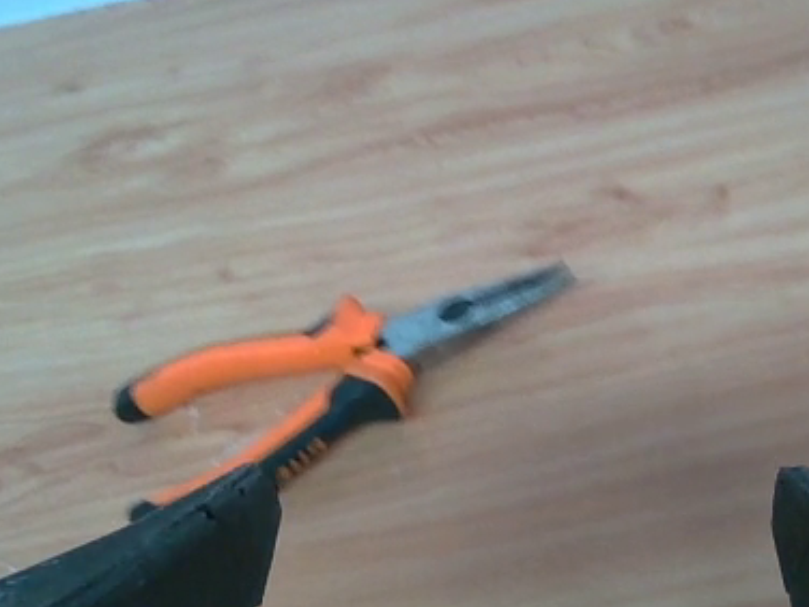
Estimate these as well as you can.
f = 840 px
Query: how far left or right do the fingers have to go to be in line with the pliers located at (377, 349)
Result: 0.043m left.
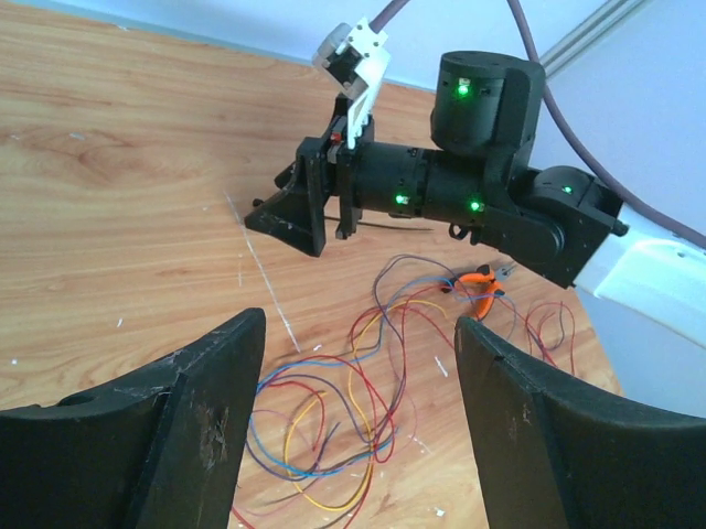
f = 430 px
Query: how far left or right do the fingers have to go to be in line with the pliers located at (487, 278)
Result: 0.160m right.
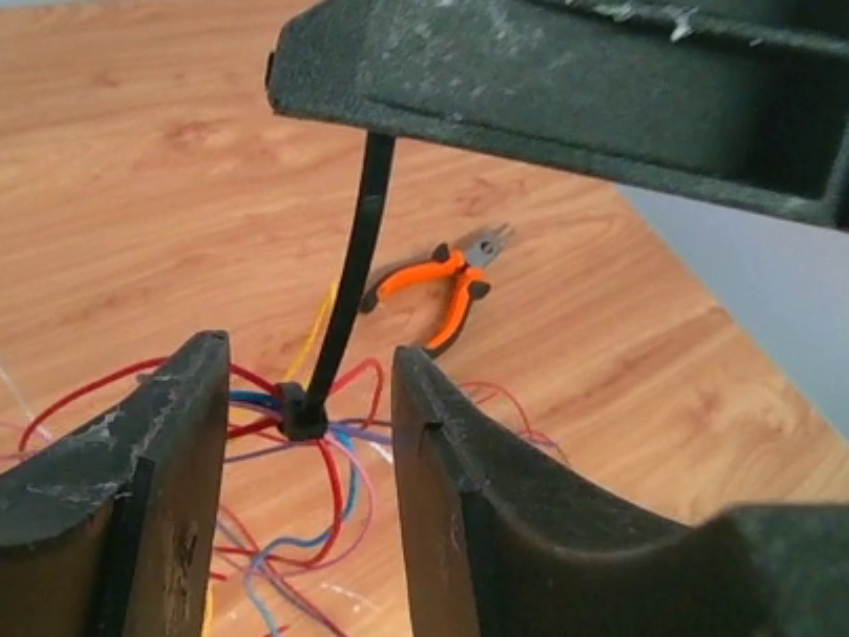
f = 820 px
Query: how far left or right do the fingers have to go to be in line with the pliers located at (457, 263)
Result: 0.098m right.
